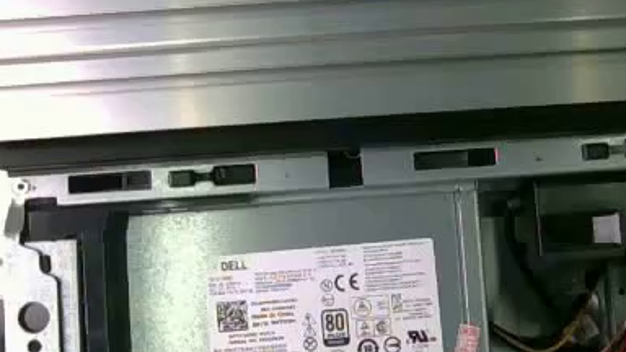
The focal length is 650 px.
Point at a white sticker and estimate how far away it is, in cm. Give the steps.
Location: (354, 307)
Endpoints: (210, 321), (438, 301)
Apparent size = √((438 - 210)² + (321 - 301)²) = 229 px
Real size ≈ 7.6 cm
Distance from the camera = focal length × real size / apparent size = 650 × 7.6 / 229 = 21.6 cm
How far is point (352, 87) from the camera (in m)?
0.382
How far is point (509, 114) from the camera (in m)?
0.211
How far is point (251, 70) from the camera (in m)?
0.381
